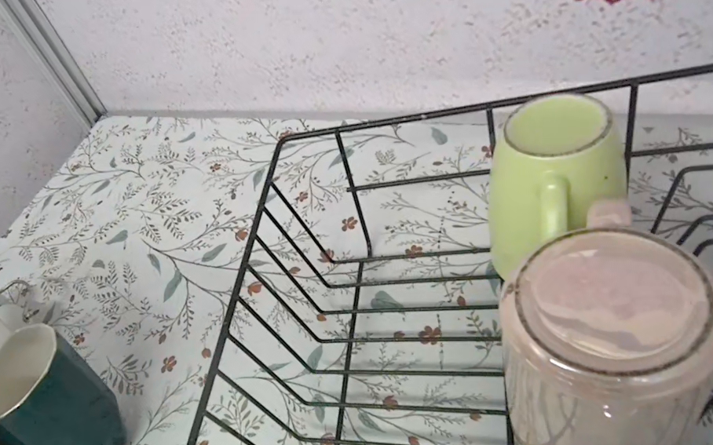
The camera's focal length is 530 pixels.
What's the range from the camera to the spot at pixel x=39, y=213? 68.1 centimetres.
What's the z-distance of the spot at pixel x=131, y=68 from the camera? 76.3 centimetres.
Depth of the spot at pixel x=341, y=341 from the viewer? 42.3 centimetres.
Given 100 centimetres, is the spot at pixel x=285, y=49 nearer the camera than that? Yes.
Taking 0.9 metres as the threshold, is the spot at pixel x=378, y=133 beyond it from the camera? No.
